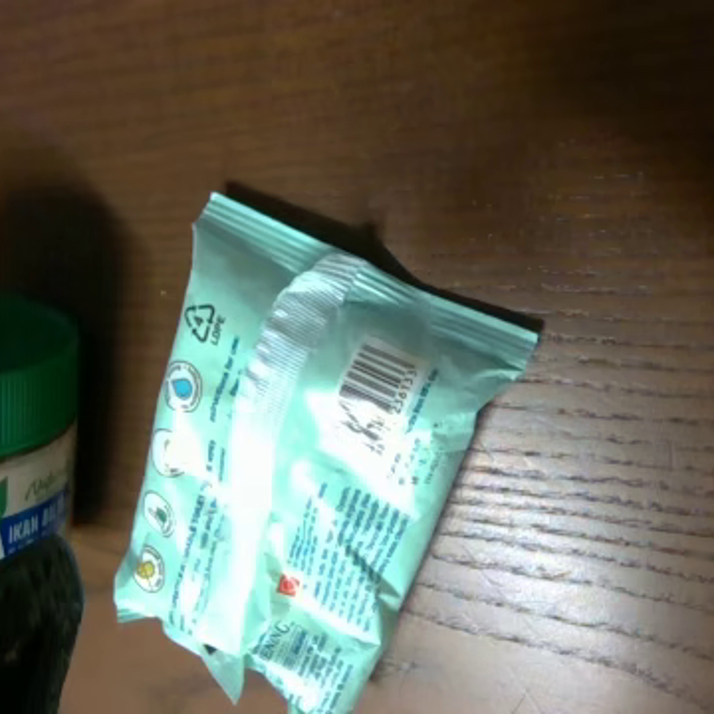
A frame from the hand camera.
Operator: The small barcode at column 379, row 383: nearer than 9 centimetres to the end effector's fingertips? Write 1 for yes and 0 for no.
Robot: 1
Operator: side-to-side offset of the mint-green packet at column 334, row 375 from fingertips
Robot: 1.3 centimetres to the left
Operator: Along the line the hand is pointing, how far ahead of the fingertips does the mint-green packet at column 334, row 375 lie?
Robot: roughly 5.6 centimetres
